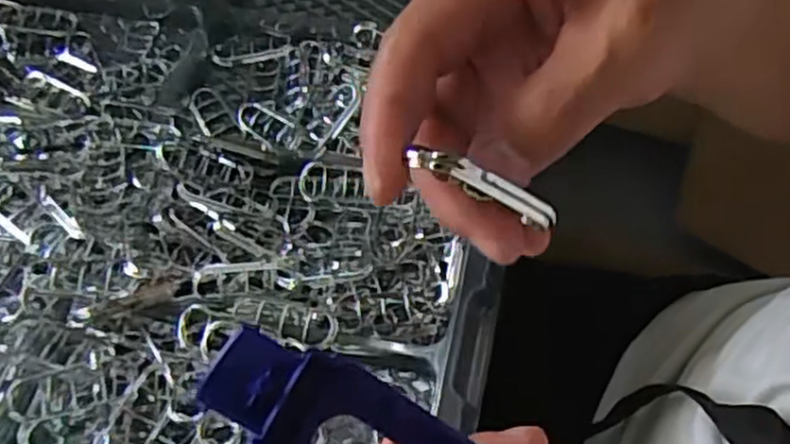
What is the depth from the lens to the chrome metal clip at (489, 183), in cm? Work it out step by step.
Edges: (406, 148), (556, 221)
Actual size across the view ≈ 4.6 cm
Size in pixels = √((556 - 406)² + (221 - 148)²) = 167 px
Focal length ≈ 740 px
Distance from the camera = focal length × actual size / size in pixels = 740 × 4.6 / 167 = 20.4 cm
